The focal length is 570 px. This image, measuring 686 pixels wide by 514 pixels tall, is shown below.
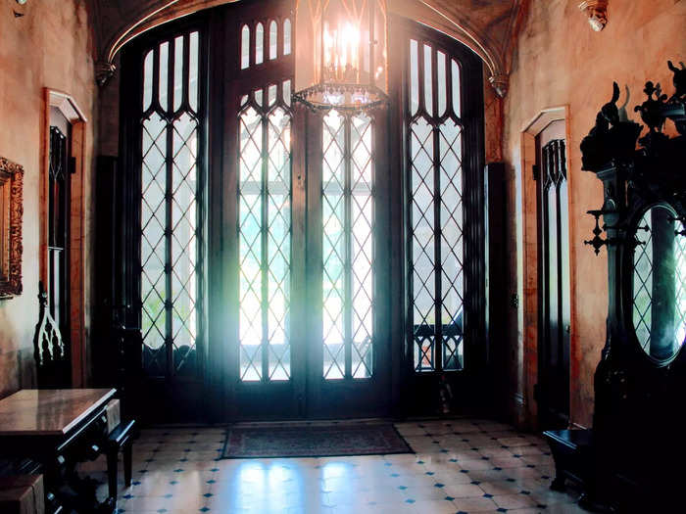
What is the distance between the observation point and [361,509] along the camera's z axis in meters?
3.71

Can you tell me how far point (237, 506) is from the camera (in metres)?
3.78

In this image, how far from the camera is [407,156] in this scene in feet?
20.5

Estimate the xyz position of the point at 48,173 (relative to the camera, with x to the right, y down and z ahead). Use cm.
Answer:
(-228, -65, 439)

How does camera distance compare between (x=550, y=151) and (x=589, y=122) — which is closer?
(x=589, y=122)

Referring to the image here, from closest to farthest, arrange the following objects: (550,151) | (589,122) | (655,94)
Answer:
1. (655,94)
2. (589,122)
3. (550,151)

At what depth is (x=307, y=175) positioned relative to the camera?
6.11m

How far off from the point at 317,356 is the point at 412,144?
2565mm

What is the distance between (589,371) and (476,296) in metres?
1.90

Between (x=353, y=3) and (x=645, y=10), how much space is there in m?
2.03

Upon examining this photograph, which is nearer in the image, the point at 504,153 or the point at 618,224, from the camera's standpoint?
the point at 618,224

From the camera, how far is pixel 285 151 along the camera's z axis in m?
6.16

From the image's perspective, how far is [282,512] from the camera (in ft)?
12.1

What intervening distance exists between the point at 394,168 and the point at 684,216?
3484mm

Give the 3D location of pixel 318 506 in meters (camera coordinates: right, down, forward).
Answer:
(-0.17, 1.66, 3.77)

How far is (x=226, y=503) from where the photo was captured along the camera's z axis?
12.5 ft

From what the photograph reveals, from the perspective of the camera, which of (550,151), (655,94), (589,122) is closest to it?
(655,94)

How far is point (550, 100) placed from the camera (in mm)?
5117

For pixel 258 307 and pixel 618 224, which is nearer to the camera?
pixel 618 224

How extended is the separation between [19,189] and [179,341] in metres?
2.62

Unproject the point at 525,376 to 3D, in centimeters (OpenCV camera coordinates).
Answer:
(180, 117, 557)

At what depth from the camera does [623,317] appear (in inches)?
144

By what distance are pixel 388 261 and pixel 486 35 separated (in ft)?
8.54
